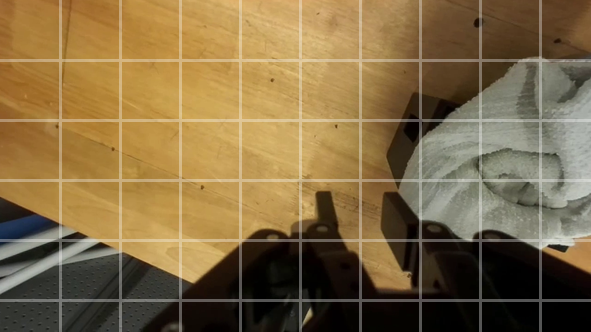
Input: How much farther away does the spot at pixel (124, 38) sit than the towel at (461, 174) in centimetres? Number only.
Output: 16.3
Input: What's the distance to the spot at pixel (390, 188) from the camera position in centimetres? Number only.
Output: 40.6
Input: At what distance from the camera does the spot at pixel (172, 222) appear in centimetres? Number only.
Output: 47.3
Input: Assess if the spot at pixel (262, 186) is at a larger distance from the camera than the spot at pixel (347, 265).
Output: yes
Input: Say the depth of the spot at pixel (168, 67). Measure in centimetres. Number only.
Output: 41.6
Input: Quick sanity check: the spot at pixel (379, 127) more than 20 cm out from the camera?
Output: yes
